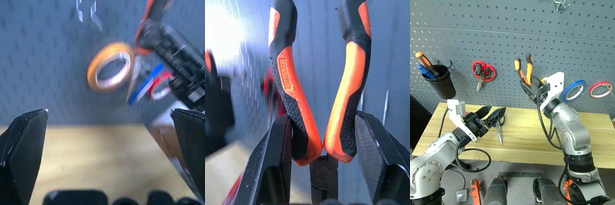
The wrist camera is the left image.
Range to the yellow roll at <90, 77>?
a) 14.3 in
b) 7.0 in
a)
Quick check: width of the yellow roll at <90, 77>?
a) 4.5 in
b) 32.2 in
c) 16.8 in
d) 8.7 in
a)
